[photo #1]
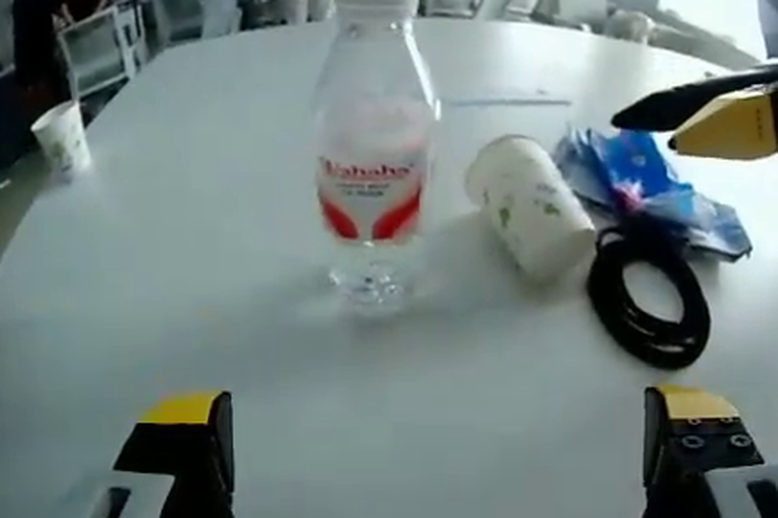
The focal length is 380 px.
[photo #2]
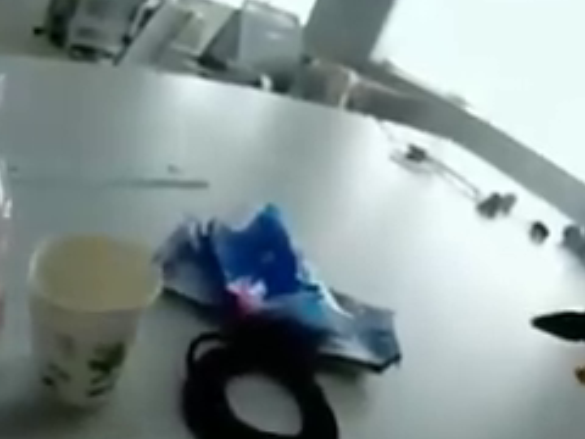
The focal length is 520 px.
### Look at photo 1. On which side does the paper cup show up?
Right.

